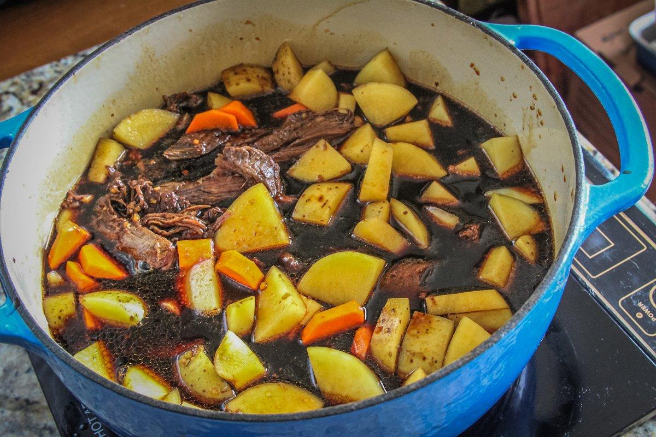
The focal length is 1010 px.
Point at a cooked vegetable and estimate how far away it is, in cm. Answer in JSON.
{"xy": [273, 400], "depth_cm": 52.4}
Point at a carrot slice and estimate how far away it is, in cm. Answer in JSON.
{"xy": [332, 322], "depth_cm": 54.9}
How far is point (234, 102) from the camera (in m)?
0.677
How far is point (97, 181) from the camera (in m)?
0.650
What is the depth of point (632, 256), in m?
0.612
